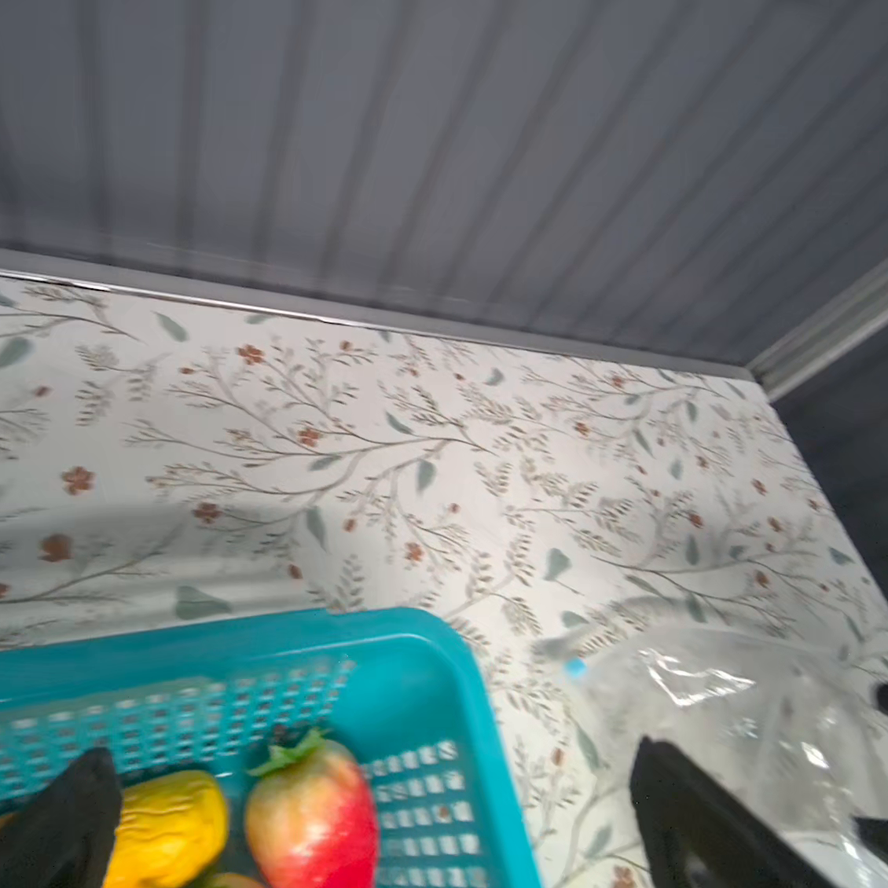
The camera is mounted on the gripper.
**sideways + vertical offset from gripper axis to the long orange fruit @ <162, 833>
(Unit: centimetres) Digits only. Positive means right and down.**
[-8, 13]

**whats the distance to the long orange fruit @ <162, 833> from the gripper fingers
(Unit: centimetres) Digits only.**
17

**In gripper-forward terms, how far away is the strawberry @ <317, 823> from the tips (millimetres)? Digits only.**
77

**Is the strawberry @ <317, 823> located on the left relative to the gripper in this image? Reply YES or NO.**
YES

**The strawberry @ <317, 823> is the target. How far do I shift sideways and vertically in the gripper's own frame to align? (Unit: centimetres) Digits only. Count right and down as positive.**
[-2, 14]

